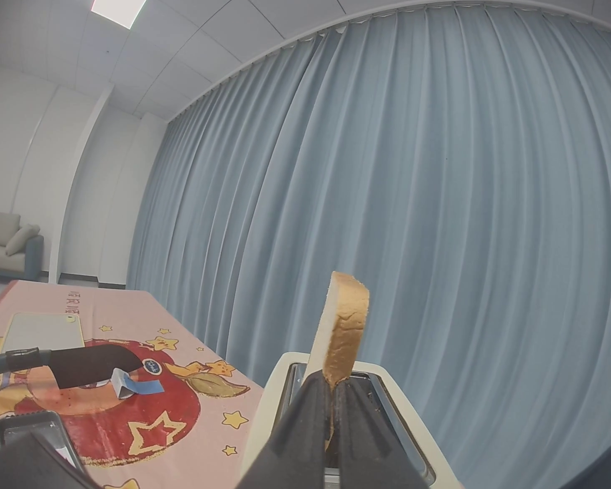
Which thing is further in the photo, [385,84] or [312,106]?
[312,106]

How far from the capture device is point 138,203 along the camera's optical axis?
305.5 cm

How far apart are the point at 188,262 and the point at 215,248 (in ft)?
1.367

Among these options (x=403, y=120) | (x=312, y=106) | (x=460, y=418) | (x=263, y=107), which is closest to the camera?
(x=460, y=418)

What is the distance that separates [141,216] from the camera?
2930mm

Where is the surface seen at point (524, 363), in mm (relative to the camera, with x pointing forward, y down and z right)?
(417, 374, 696)

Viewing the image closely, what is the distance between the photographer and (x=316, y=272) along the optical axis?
0.922 metres

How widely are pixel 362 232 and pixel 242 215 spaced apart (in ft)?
2.523

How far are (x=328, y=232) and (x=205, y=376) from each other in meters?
0.702

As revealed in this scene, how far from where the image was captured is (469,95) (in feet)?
2.195

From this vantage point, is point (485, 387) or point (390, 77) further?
point (390, 77)

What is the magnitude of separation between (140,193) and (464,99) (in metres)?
4.083

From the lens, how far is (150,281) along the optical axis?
2191 mm

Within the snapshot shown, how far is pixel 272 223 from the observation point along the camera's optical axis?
1.157m

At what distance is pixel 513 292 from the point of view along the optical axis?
493 mm

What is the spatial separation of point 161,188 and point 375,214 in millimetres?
2764

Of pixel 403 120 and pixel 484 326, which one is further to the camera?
pixel 403 120

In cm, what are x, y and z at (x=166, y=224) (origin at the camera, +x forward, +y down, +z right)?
(211.2, -23.4, -145.9)

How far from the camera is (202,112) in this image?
7.555 ft

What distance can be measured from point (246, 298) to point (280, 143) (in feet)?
2.932

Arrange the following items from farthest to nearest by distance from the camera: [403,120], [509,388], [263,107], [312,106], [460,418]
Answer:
[263,107] > [312,106] > [403,120] > [460,418] > [509,388]

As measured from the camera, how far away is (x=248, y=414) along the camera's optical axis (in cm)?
29.4

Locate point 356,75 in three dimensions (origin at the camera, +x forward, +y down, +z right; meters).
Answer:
(1.016, -0.947, 0.251)
